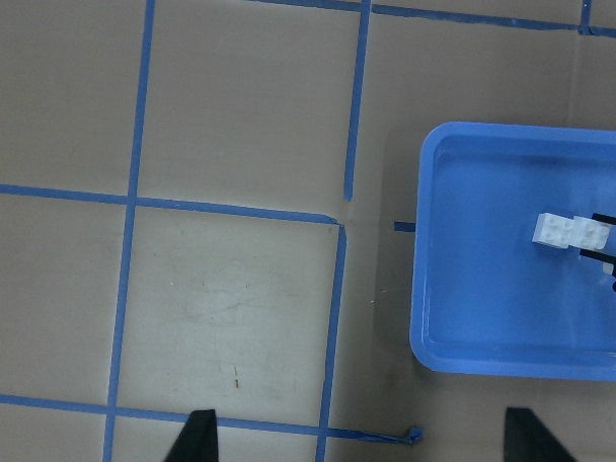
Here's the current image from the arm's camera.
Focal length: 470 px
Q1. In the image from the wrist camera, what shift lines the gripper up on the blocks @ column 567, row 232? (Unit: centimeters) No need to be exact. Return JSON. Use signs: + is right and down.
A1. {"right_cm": 25, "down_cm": -3}

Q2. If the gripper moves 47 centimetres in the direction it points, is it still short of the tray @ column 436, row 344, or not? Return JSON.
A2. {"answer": false}

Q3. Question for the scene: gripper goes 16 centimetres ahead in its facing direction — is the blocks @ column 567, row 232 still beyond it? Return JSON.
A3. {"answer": true}

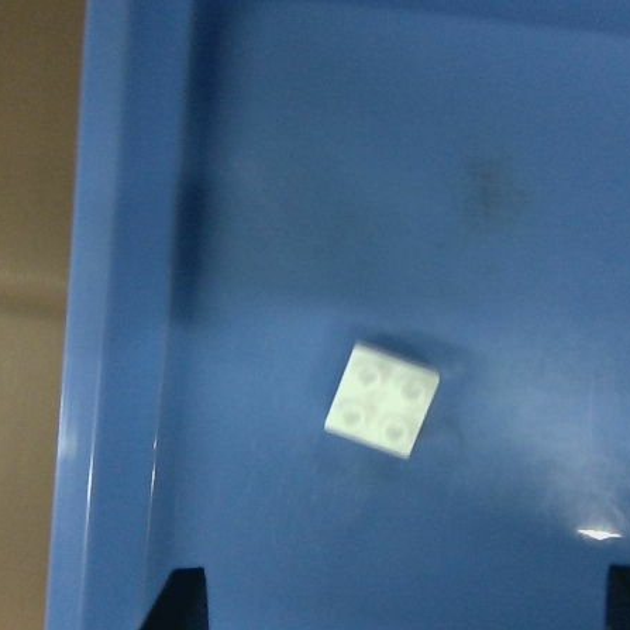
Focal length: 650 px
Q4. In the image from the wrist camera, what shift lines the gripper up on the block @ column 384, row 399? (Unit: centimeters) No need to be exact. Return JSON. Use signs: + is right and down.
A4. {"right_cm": 0, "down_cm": -2}

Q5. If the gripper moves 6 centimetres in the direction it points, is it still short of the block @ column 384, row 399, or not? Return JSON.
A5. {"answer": true}

